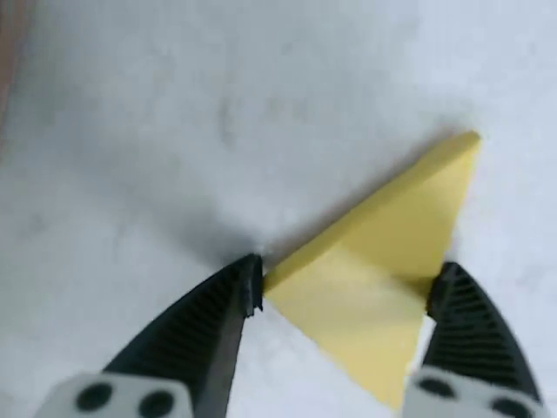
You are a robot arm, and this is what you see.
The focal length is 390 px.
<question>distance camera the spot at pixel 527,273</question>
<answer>Approximately 11.1 cm.</answer>
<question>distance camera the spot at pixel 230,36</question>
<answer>Approximately 8.8 cm.</answer>
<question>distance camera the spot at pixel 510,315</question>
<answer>Approximately 11.8 cm.</answer>
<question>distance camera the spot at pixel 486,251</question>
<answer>Approximately 10.9 cm.</answer>
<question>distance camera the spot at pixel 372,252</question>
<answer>Approximately 10.8 cm.</answer>
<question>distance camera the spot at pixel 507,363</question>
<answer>Approximately 8.4 cm.</answer>
